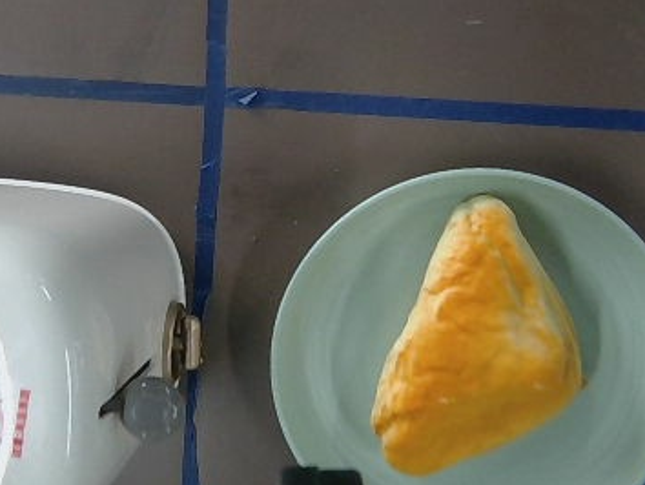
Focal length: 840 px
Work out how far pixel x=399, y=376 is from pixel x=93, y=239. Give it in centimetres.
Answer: 16.3 cm
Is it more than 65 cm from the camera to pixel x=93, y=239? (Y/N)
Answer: N
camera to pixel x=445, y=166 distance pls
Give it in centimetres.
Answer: 42.6 cm
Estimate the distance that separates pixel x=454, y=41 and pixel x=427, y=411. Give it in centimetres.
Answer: 17.9 cm
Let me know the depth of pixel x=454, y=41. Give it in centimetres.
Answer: 41.4 cm
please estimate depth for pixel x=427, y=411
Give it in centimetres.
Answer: 40.3 cm
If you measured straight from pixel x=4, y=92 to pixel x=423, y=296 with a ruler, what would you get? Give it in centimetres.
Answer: 23.9 cm
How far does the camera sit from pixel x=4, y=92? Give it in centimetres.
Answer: 42.9 cm
